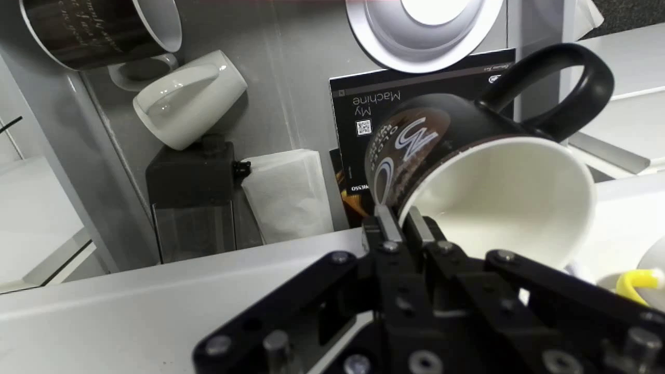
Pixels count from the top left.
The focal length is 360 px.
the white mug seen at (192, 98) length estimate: 10.7 centimeters
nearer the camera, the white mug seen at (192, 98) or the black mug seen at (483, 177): the black mug
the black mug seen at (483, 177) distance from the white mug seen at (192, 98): 28.0 centimeters
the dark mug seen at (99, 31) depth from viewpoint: 31.1 centimeters
